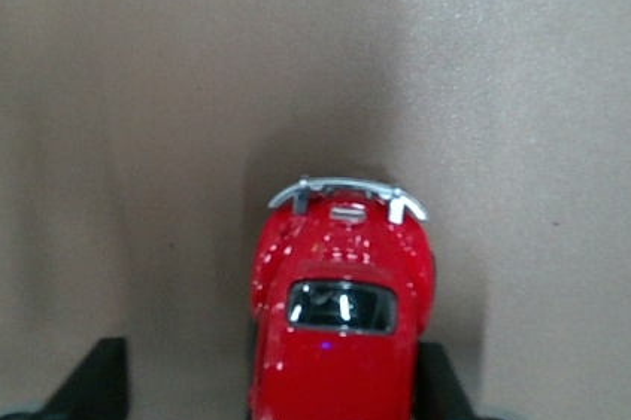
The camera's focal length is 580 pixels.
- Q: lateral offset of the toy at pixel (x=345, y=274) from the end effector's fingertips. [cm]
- 2 centimeters to the right.
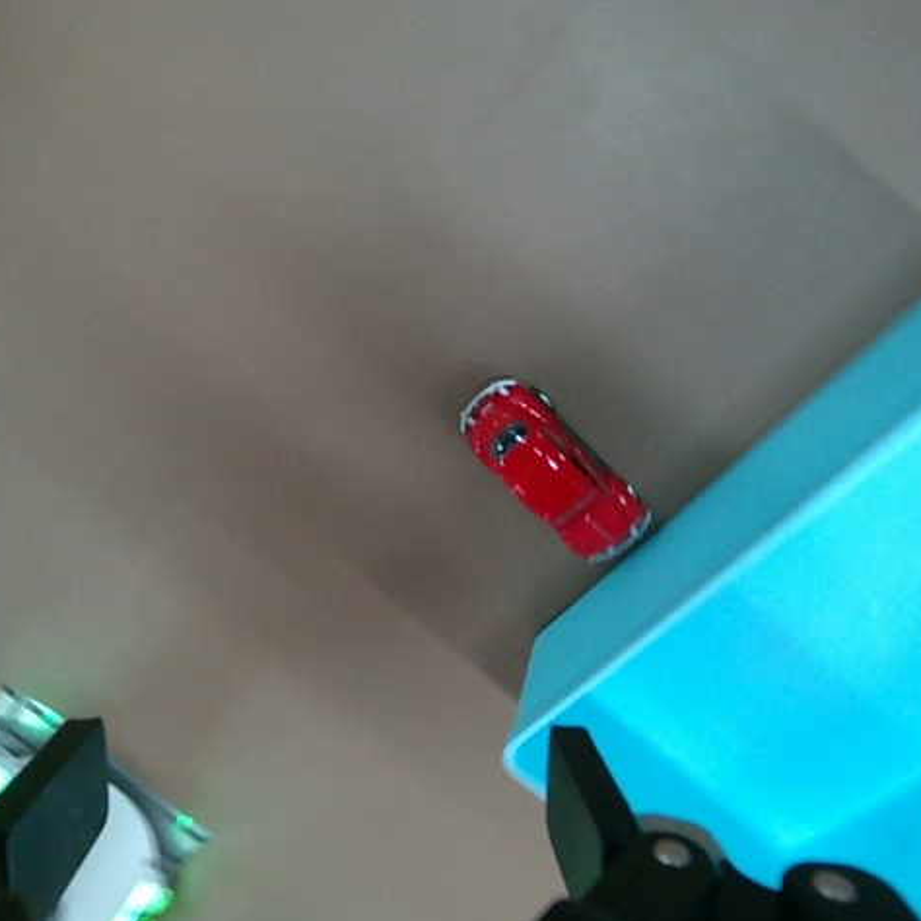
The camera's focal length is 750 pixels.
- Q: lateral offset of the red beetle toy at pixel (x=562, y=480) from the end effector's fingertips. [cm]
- 10 centimeters to the right.
